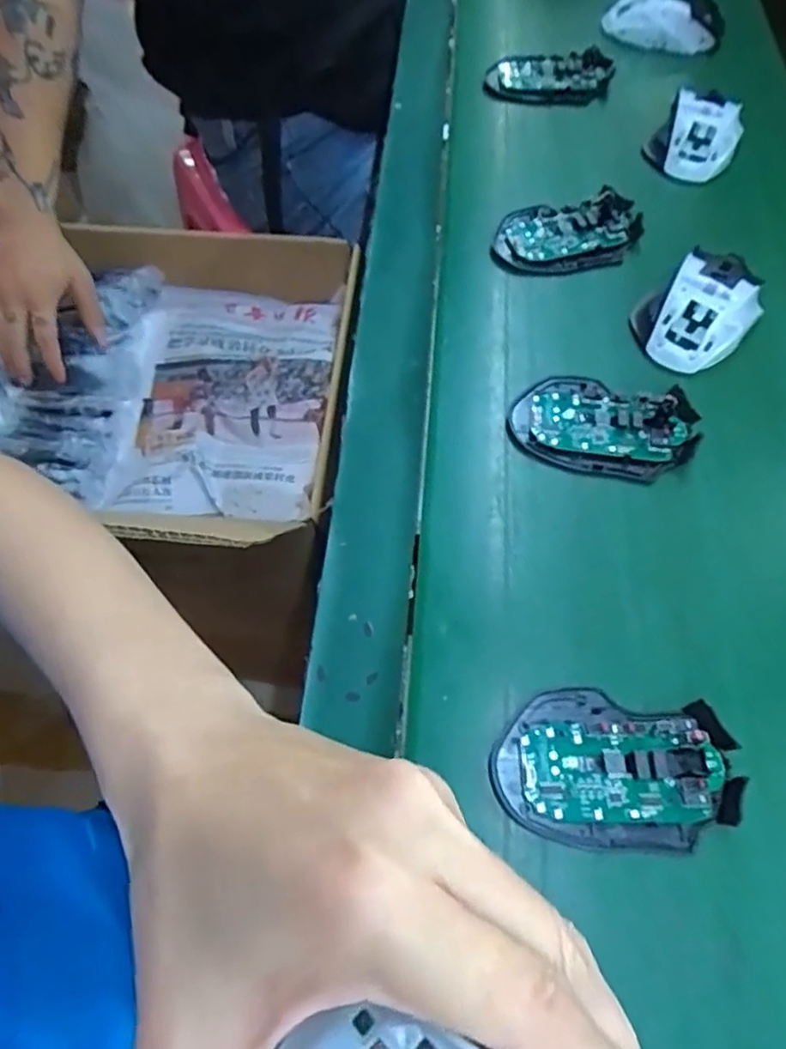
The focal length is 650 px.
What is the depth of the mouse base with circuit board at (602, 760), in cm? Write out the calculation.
Edges: (488, 768), (747, 778)
Physical size ≈ 12.8 cm
Size in the image = √((747 - 488)² + (778 - 768)²) = 259 px
Distance = focal length · physical size / size in the image = 650 · 12.8 / 259 = 32.1 cm
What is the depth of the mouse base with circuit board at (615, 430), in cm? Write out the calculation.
Edges: (506, 419), (701, 438)
Physical size ≈ 12.6 cm
Size in the image = √((701 - 506)² + (438 - 419)²) = 196 px
Distance = focal length · physical size / size in the image = 650 · 12.6 / 196 = 41.8 cm
